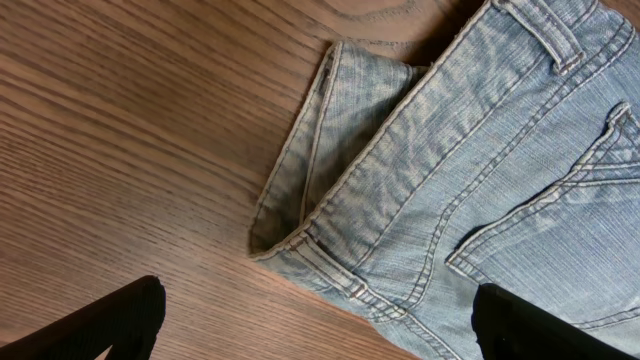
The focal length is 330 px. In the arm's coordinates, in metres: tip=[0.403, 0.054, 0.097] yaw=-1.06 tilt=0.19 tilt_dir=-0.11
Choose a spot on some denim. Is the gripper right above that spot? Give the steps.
Denim: pixel (454, 181)
Going straight down, the gripper lands at: (300, 184)
Gap right in the picture ≈ 0.090 m
Gap up in the picture ≈ 0.003 m
Picture right, in the arm's axes = (cos(yaw), sin(yaw)) = (cos(-1.06), sin(-1.06)) = (0.489, -0.872)
Picture up, in the arm's axes = (-sin(yaw), cos(yaw)) = (0.872, 0.489)
Move = gap right · picture right + gap up · picture up = 0.090 · (0.489, -0.872) + 0.003 · (0.872, 0.489) = (0.047, -0.077) m
Target = tip + move = (0.403, 0.054) + (0.047, -0.077) = (0.450, -0.023) m
Length of the move = √(0.047² + (-0.077)²) = 0.090 m
Lined up (within 0.02 m)? 0.090 ≥ 0.02, so no
